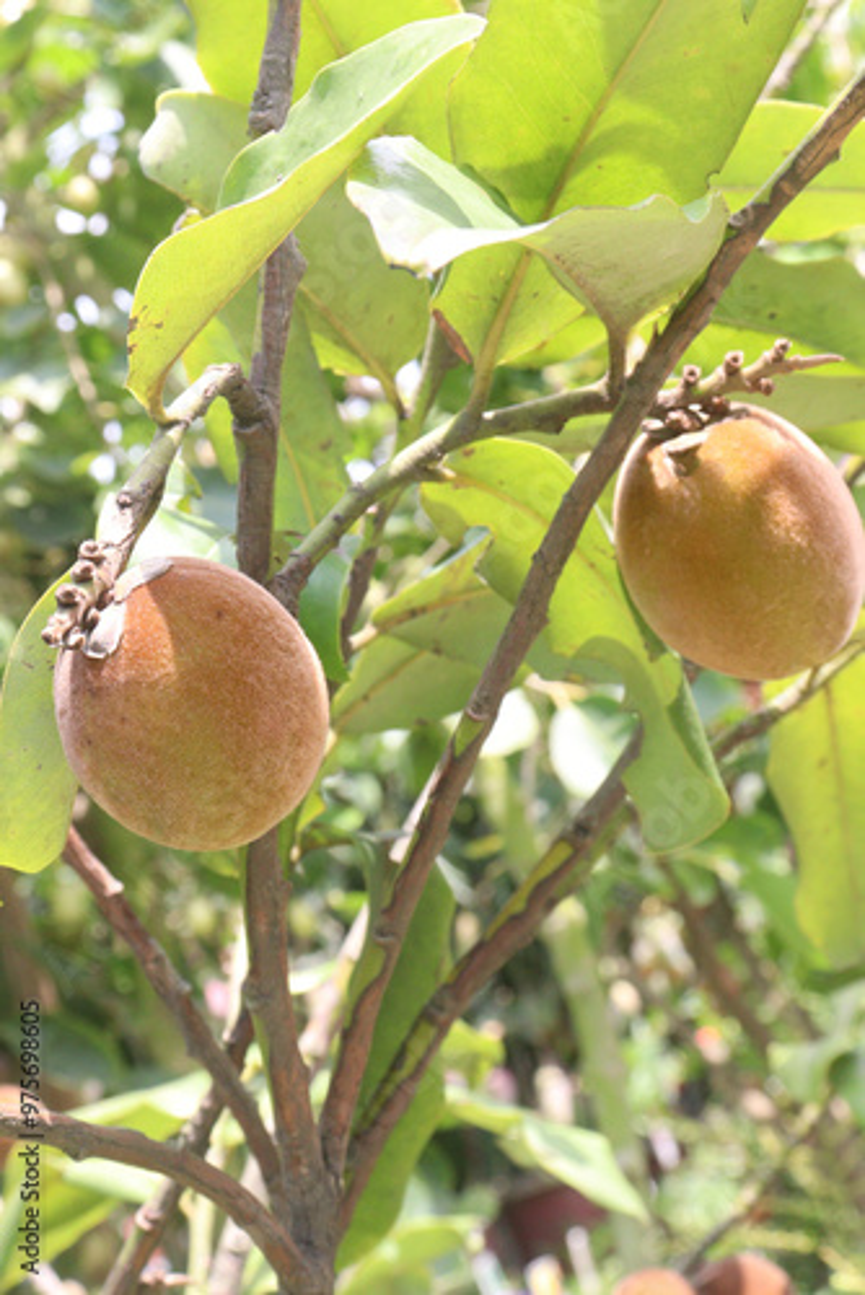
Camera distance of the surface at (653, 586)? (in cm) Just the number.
59.5

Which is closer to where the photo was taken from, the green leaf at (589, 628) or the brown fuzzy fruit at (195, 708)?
brown fuzzy fruit

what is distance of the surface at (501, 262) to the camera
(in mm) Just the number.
560

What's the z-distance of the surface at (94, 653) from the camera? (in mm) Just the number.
507

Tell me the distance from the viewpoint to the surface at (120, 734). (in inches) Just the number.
20.0

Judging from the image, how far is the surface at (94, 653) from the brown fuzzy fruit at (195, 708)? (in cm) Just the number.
2.8

